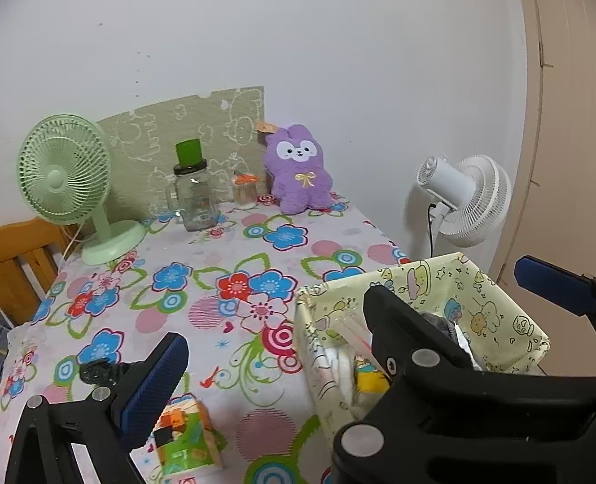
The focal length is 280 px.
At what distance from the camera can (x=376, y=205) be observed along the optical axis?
837mm

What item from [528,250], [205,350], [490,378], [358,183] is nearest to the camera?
[490,378]

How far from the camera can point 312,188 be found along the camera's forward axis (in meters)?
0.58

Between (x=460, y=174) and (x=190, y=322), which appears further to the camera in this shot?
(x=460, y=174)

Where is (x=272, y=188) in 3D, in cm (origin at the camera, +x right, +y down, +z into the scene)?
(-5.6, -12.0, 60.7)

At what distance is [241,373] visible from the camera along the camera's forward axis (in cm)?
27.1

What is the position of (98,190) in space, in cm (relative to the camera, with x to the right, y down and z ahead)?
(-36.4, -9.9, 40.3)

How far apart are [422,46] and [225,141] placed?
0.64 metres

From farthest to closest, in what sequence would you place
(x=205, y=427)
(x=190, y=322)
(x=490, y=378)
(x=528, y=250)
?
(x=528, y=250)
(x=190, y=322)
(x=205, y=427)
(x=490, y=378)

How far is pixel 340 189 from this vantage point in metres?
0.77

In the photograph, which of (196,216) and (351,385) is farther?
(196,216)

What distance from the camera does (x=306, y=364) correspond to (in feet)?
0.72

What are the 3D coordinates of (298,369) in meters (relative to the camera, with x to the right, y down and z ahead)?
(0.000, 0.137, 0.274)

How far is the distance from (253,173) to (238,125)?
0.431 feet

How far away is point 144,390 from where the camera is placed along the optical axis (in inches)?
2.73

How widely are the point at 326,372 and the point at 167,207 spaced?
0.63 metres

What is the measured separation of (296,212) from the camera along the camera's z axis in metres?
0.59

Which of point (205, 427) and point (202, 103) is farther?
point (202, 103)

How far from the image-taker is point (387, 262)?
43.2 centimetres

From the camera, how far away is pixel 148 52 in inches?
17.92

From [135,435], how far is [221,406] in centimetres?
20.8

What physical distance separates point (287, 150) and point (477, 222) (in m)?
0.51

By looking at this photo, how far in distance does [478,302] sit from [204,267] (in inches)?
15.88
